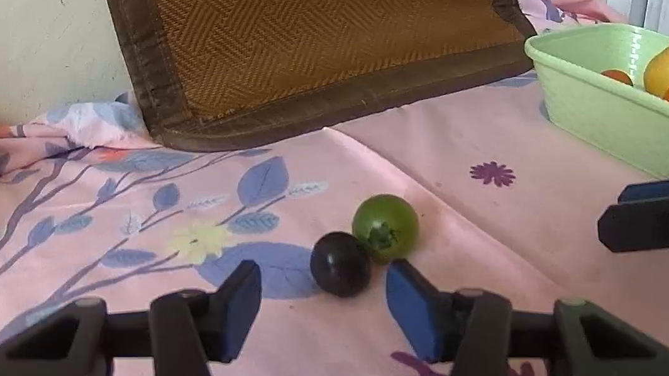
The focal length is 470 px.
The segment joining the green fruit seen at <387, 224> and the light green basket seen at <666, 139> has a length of 172 mm.
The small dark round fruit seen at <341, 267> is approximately 22 mm in width.
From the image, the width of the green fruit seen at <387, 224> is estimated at 25 mm.
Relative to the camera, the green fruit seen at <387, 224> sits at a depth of 185 mm.
